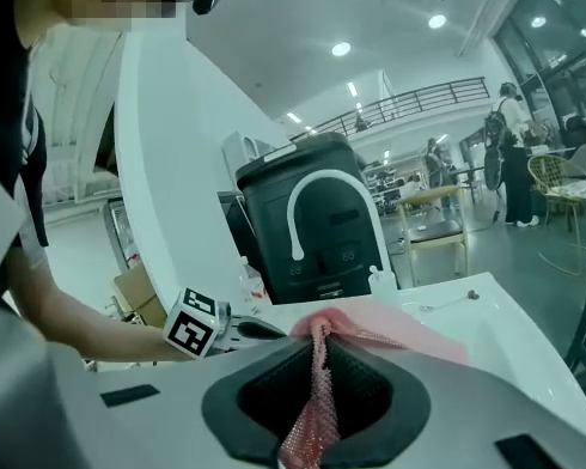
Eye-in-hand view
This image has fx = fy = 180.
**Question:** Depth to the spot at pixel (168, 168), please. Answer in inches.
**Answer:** 20.6

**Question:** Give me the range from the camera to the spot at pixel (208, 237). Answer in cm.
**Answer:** 58.8

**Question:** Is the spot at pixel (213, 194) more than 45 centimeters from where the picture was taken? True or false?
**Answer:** true

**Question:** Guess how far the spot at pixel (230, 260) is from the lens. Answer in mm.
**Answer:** 629

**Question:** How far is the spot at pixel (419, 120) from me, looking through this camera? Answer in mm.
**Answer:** 4270

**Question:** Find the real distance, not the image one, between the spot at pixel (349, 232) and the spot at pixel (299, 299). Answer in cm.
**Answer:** 36.4

